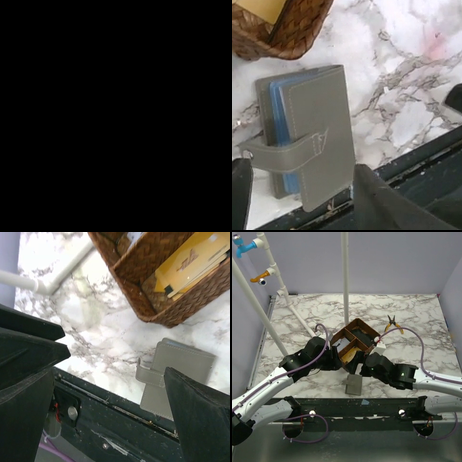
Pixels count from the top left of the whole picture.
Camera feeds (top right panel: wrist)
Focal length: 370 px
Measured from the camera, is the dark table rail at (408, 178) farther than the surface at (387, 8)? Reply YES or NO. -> YES
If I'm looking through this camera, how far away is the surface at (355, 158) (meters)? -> ~0.345 meters
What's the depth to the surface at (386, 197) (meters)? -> ~0.104 meters
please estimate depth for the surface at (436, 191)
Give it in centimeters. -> ~43.2 centimeters
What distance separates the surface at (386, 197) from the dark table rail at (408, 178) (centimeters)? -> ~31.1 centimeters
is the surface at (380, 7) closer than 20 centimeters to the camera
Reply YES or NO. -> NO
